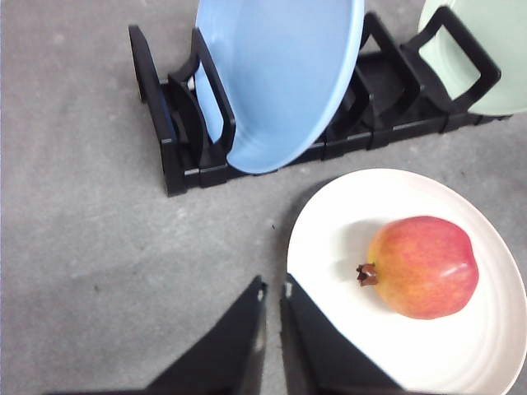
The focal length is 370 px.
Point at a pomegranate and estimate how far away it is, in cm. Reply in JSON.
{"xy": [424, 266], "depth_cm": 26.2}
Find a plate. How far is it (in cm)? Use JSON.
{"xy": [346, 221], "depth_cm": 34.2}
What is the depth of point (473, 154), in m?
0.415
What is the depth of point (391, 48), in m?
0.356
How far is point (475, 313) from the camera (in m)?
0.320
